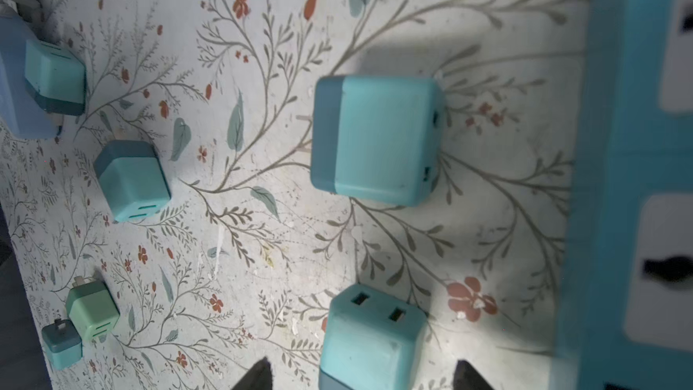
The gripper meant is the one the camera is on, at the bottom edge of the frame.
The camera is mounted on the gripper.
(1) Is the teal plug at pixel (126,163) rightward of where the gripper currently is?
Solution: no
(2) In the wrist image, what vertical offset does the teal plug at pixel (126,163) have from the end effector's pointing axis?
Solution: 40 mm up
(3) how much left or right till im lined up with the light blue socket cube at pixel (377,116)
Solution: 7 mm to the right
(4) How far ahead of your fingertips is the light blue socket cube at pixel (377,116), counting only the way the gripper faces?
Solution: approximately 34 mm
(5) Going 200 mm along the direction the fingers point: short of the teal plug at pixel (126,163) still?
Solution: no
